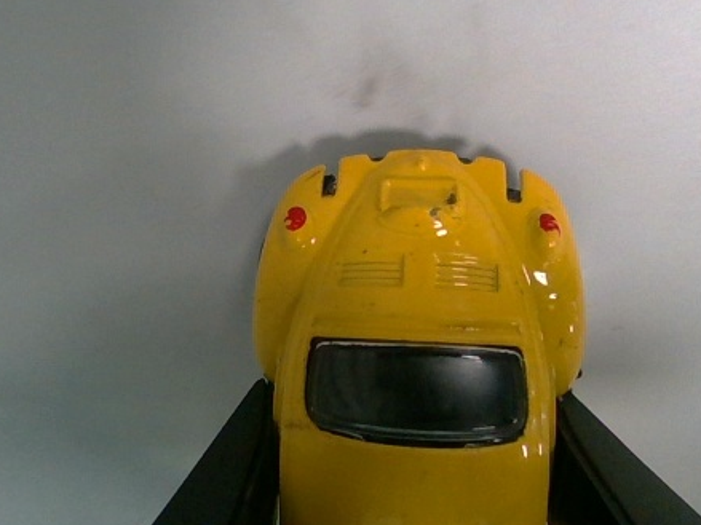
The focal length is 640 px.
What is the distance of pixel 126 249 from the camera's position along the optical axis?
105 mm

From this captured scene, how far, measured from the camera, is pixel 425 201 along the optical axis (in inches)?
3.03

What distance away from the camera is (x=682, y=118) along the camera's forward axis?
0.088 meters

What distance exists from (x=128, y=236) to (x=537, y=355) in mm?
67

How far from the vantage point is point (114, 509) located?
0.465 ft

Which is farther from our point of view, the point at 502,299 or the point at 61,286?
the point at 61,286

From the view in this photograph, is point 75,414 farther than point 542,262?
Yes

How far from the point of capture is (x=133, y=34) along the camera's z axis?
0.087 metres

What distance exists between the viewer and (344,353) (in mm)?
74

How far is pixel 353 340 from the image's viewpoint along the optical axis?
0.244ft

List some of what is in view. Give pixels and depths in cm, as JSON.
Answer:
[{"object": "white desk", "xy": [66, 99], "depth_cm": 9.3}, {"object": "yellow beetle toy", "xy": [407, 256], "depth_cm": 7.6}]

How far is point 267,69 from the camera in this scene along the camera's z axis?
0.088 metres

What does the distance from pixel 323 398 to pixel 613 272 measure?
0.053 metres

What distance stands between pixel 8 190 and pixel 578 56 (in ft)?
0.291

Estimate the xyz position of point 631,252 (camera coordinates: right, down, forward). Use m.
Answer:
(0.043, -0.001, 0.099)

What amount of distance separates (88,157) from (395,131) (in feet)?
0.155

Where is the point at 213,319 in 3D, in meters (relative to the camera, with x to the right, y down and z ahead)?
(-0.024, 0.010, 0.111)

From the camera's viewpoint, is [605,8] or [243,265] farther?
[243,265]
